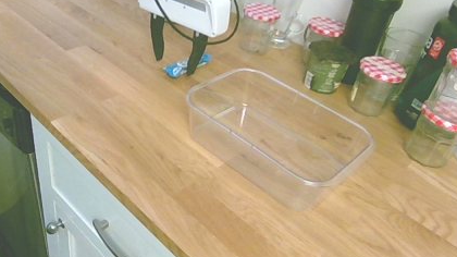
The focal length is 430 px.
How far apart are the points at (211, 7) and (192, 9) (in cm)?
5.0
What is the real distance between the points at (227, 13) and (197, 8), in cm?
5.4
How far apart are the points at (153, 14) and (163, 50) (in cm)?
7.7
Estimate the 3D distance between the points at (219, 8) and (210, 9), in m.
0.01
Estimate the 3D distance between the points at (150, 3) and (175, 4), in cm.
6.5
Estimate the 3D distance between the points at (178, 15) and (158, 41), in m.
0.09
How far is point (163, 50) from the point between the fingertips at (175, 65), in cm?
4.4
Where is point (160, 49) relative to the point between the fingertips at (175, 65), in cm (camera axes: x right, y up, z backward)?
-3.1, 3.4, -0.6
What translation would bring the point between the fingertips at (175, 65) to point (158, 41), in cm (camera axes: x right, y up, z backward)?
-3.5, 4.7, 0.6
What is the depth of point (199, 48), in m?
0.79
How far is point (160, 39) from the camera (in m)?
0.85
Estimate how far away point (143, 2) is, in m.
0.83
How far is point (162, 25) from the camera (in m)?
0.83
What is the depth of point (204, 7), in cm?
73.4
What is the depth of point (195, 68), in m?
0.82
